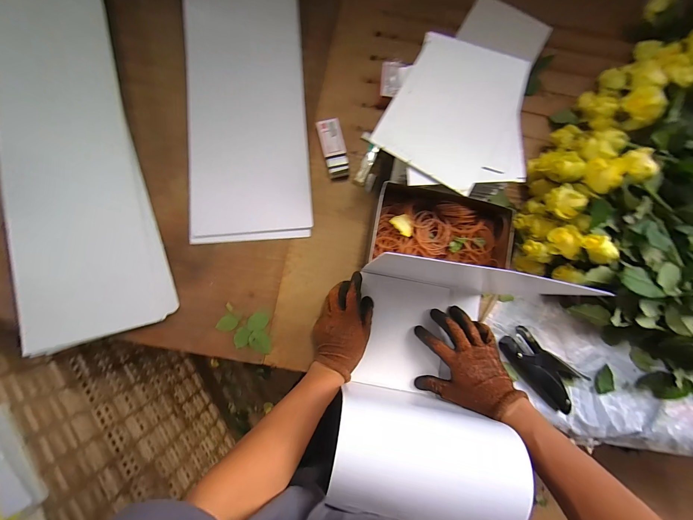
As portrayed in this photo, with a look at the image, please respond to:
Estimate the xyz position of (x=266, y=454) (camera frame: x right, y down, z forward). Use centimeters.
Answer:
(-8.9, 21.5, 32.3)

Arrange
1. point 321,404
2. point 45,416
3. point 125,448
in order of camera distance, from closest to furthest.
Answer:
point 321,404, point 45,416, point 125,448

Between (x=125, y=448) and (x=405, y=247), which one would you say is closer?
(x=405, y=247)

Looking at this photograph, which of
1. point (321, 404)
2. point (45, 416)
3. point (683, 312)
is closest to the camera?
point (321, 404)

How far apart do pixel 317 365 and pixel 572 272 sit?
0.422 m

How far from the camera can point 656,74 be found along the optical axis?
1.587 ft

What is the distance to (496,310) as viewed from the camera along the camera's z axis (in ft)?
1.686

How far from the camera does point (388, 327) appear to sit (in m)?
0.484

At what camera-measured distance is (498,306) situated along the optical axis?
0.517 m

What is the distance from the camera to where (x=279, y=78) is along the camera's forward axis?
1.801 ft

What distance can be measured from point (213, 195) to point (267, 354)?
11.77 inches

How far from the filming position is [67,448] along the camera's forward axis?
0.641 m

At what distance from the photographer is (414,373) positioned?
18.75 inches

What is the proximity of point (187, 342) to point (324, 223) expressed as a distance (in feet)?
1.005

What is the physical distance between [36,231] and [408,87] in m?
0.669

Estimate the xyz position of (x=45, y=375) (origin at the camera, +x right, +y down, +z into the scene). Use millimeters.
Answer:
(-699, 268, 678)

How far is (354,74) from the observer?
56.8cm

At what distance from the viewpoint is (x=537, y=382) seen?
1.622 feet

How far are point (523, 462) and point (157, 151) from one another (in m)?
0.708

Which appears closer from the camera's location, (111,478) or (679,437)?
(679,437)

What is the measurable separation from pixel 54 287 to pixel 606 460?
80.50 inches

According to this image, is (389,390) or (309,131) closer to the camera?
(389,390)

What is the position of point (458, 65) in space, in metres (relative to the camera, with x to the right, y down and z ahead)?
(0.164, -0.283, 0.425)
